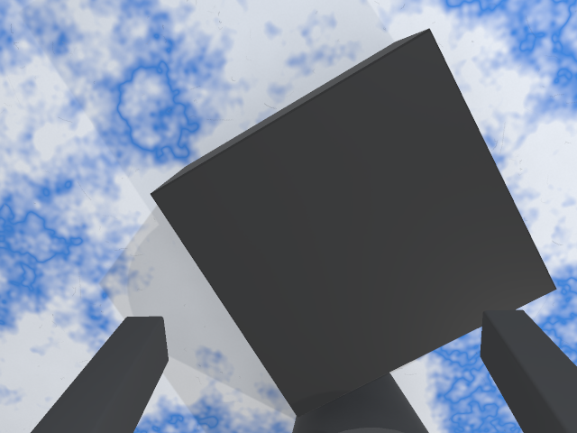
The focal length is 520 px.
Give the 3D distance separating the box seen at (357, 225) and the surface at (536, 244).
They're about 12.2 centimeters apart.
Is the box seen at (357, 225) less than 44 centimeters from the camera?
yes
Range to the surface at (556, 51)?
24.1 centimeters or so.
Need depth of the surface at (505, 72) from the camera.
I'd estimate 24.3 centimeters.
